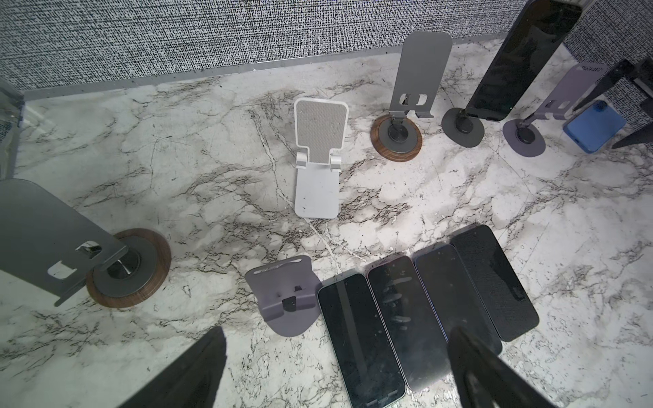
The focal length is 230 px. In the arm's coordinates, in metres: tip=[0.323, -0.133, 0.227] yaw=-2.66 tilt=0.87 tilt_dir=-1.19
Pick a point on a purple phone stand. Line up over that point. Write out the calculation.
Purple phone stand: at (284, 284)
Spot straight below the gripper: (314, 320)
Offset right in the image ≈ -0.034 m
Offset up in the image ≈ 0.035 m
Image right, in the arm's axes = (cos(yaw), sin(yaw)) = (cos(-2.66), sin(-2.66)) = (-0.886, -0.463)
Image up, in the arm's axes = (-sin(yaw), cos(yaw)) = (0.463, -0.886)
Move = offset right × image right + offset up × image up = -0.034 × (-0.886, -0.463) + 0.035 × (0.463, -0.886) = (0.046, -0.015) m
Goal = tip + move = (0.323, -0.133) + (0.046, -0.015) = (0.369, -0.148) m
Distance to move = √(0.046² + (-0.015)²) = 0.048 m
Already lined up (within 0.02 m)? 0.048 ≥ 0.02, so no
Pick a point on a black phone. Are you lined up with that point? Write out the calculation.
Black phone: at (375, 384)
Spot straight below the gripper: (314, 320)
Offset right in the image ≈ 0.075 m
Offset up in the image ≈ -0.066 m
Image right, in the arm's axes = (cos(yaw), sin(yaw)) = (cos(-2.66), sin(-2.66)) = (-0.886, -0.463)
Image up, in the arm's axes = (-sin(yaw), cos(yaw)) = (0.463, -0.886)
Move = offset right × image right + offset up × image up = 0.075 × (-0.886, -0.463) + (-0.066) × (0.463, -0.886) = (-0.097, 0.024) m
Goal = tip + move = (0.323, -0.133) + (-0.097, 0.024) = (0.226, -0.109) m
Distance to move = √((-0.097)² + 0.024²) = 0.100 m
Lined up (within 0.02 m)? 0.100 ≥ 0.02, so no
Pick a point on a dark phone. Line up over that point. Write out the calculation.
Dark phone: at (547, 19)
Spot straight below the gripper: (314, 320)
Offset right in the image ≈ 0.274 m
Offset up in the image ≈ 0.324 m
Image right, in the arm's axes = (cos(yaw), sin(yaw)) = (cos(-2.66), sin(-2.66)) = (-0.886, -0.463)
Image up, in the arm's axes = (-sin(yaw), cos(yaw)) = (0.463, -0.886)
Move = offset right × image right + offset up × image up = 0.274 × (-0.886, -0.463) + 0.324 × (0.463, -0.886) = (-0.093, -0.414) m
Goal = tip + move = (0.323, -0.133) + (-0.093, -0.414) = (0.230, -0.547) m
Distance to move = √((-0.093)² + (-0.414)²) = 0.424 m
Already lined up (within 0.02 m)? 0.424 ≥ 0.02, so no
